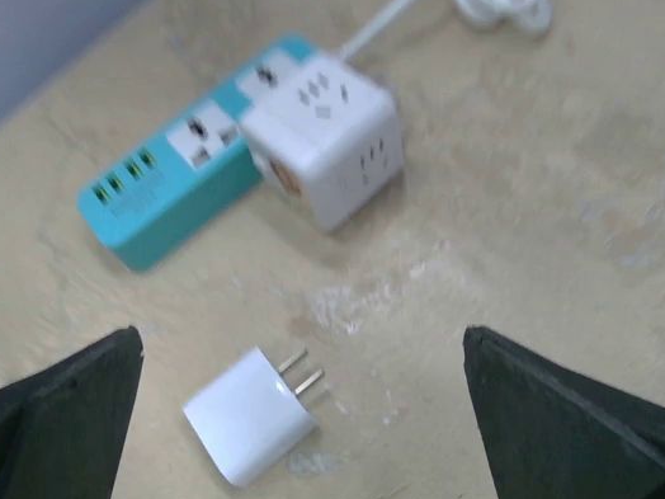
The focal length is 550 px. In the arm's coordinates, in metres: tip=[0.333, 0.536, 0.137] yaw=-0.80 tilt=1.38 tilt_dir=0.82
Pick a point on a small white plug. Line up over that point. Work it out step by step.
Small white plug: pixel (249, 418)
Spot straight below the gripper: (363, 440)
Offset right in the image ≈ -0.043 m
Offset up in the image ≈ 0.006 m
Image right, in the arm's axes = (cos(yaw), sin(yaw)) = (cos(-0.80), sin(-0.80)) = (0.697, -0.717)
Image up, in the arm's axes = (-sin(yaw), cos(yaw)) = (0.717, 0.697)
Move = offset right * image right + offset up * image up = -0.043 * (0.697, -0.717) + 0.006 * (0.717, 0.697) = (-0.026, 0.035) m
New position = tip + move = (0.333, 0.536) + (-0.026, 0.035) = (0.307, 0.571) m
Length of the move = sqrt((-0.026)^2 + 0.035^2) = 0.044 m
Lined up before the move (within 0.02 m)? 0.044 >= 0.02, so no
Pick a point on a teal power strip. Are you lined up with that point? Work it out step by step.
Teal power strip: pixel (182, 177)
Spot straight below the gripper: (363, 440)
Offset right in the image ≈ -0.083 m
Offset up in the image ≈ 0.130 m
Image right, in the arm's axes = (cos(yaw), sin(yaw)) = (cos(-0.80), sin(-0.80)) = (0.697, -0.717)
Image up, in the arm's axes = (-sin(yaw), cos(yaw)) = (0.717, 0.697)
Move = offset right * image right + offset up * image up = -0.083 * (0.697, -0.717) + 0.130 * (0.717, 0.697) = (0.035, 0.150) m
New position = tip + move = (0.333, 0.536) + (0.035, 0.150) = (0.368, 0.686) m
Length of the move = sqrt(0.035^2 + 0.150^2) = 0.154 m
Lined up (within 0.02 m)? 0.154 >= 0.02, so no
